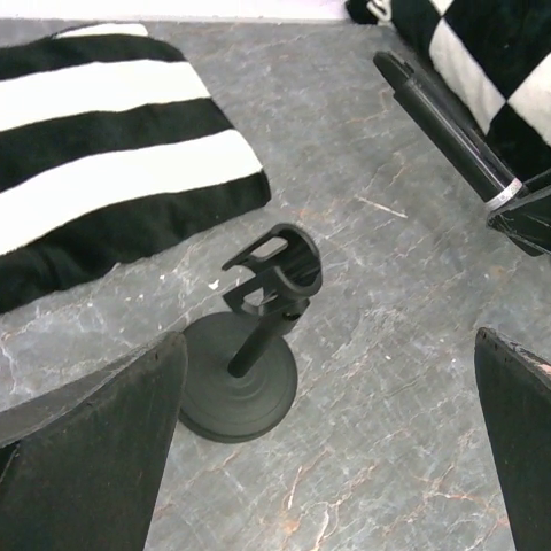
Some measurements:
**Distance from the end of the fingers to the black stand at <240, 385>, please. (Unit: m) A rough figure will do.**
roughly 0.27 m

